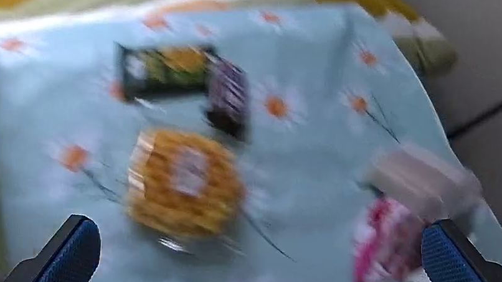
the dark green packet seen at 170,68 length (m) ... 0.083
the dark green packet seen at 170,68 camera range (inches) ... 13.8
